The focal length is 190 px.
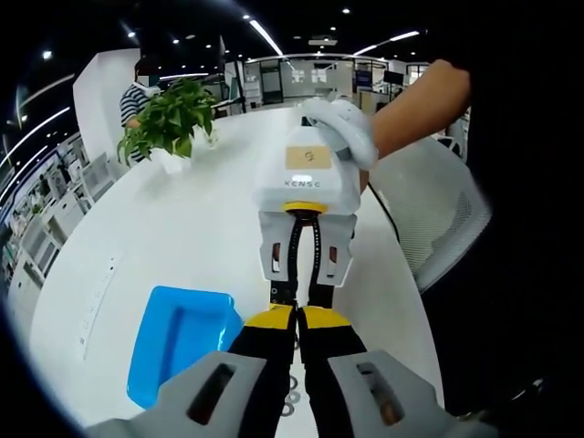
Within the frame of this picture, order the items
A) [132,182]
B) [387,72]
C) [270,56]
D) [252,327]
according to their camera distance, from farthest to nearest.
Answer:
[270,56] > [387,72] > [132,182] > [252,327]

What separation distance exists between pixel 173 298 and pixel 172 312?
27mm

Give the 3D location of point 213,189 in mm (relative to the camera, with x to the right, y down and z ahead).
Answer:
(-221, -81, 475)

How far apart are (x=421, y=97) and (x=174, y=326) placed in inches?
16.85

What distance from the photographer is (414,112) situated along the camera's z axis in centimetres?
16.2

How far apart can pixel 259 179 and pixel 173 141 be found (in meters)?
0.579

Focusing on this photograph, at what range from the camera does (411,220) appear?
0.297 m

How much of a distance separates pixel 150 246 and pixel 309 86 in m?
6.117

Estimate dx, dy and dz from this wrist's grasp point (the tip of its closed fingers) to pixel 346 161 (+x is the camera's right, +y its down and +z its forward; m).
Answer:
(0.029, -0.096, 0.002)

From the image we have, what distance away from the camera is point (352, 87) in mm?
4625

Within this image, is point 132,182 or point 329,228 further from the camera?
point 132,182

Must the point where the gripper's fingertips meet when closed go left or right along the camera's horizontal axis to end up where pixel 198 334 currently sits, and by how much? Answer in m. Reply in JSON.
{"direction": "left", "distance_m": 0.131}

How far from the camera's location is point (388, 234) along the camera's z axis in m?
0.309

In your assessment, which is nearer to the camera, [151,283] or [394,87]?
[151,283]

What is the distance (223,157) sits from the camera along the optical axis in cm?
66.1

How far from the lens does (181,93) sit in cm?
47.1

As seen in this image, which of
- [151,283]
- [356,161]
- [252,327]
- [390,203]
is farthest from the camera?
[390,203]

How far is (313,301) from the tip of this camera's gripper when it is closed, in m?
0.046

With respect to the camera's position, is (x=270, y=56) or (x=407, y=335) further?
(x=270, y=56)

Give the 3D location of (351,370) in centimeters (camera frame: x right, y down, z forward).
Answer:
(1.8, 4.8, 4.6)

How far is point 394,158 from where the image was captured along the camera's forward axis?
15.50 inches

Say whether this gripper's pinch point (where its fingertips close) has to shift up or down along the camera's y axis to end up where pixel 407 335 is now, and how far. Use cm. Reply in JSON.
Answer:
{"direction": "down", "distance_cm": 8.4}

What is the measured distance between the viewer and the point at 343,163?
113mm

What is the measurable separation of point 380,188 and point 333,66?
19.745ft

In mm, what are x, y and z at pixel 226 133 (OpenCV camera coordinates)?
(-395, -491, 972)

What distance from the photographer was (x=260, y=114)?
4.619ft

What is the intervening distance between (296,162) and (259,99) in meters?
6.356
